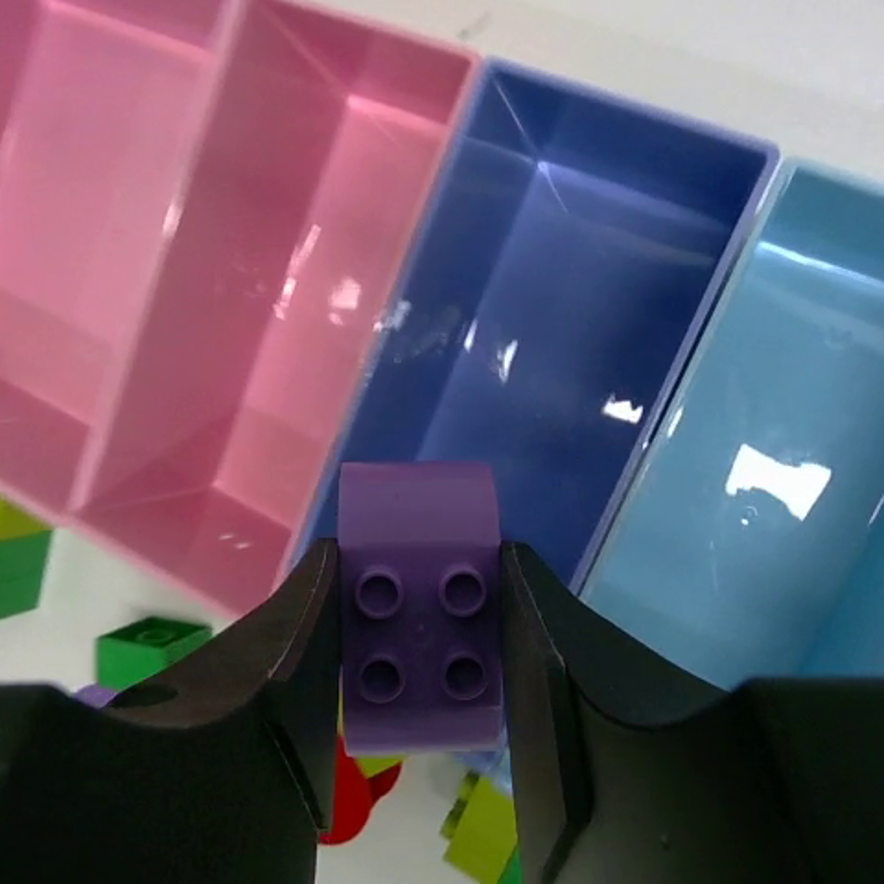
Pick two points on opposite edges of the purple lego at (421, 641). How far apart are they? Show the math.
Real size ≈ 5.7 cm
Endpoints: (418, 465), (424, 750)
Apparent size = sqrt((424 - 418)^2 + (750 - 465)^2) = 285 px
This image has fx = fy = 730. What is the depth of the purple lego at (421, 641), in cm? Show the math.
Depth = focal length * real size / apparent size = 730 * 5.7 / 285 = 14.6 cm
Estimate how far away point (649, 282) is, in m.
0.234
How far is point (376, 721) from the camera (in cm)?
14.2
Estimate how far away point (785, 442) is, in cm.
22.4
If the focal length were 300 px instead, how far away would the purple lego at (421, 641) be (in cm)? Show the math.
Depth = focal length * real size / apparent size = 300 * 5.7 / 285 = 6.0 cm
